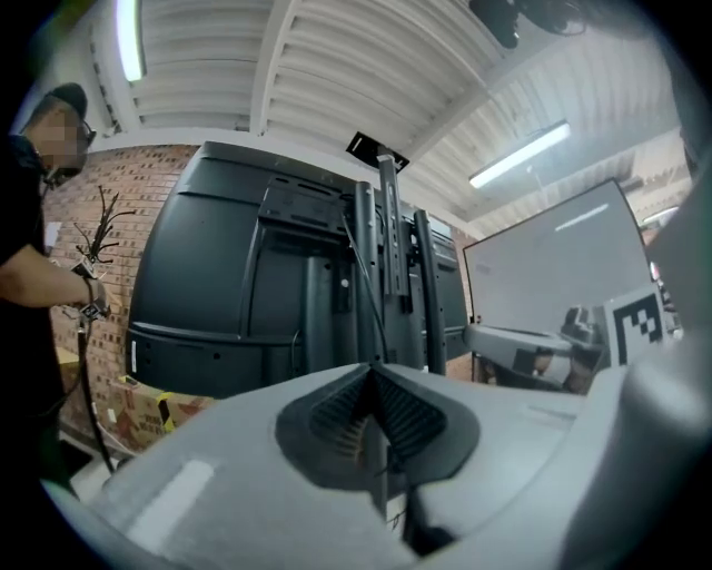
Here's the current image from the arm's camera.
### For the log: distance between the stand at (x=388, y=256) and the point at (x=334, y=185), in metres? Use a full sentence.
Measured in 3D, the distance from the stand at (x=388, y=256) to the point at (x=334, y=185) is 0.309 meters.

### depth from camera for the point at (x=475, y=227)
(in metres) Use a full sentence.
The range from the camera to the point at (x=475, y=227) is 2.765 meters.

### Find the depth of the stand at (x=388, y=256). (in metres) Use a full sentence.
The stand at (x=388, y=256) appears at a camera distance of 0.414 meters.

